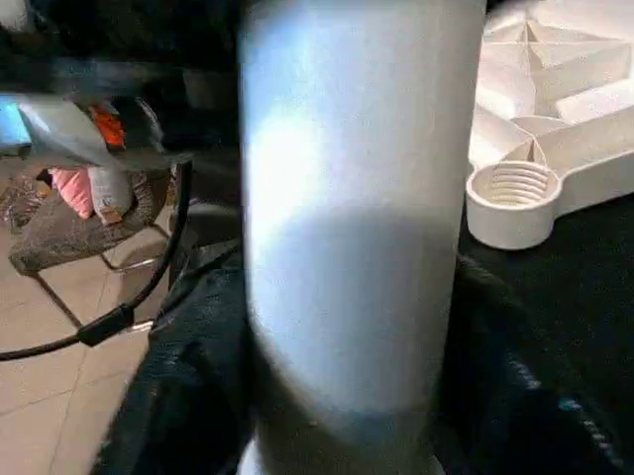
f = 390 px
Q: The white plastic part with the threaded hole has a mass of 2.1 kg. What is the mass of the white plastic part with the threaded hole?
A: 2.1 kg
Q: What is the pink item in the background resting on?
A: the seat of a chair
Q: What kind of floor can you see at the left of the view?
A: a light tiled floor
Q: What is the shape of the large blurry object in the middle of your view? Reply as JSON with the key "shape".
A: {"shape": "cylinder"}
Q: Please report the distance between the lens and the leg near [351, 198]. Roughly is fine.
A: 6cm
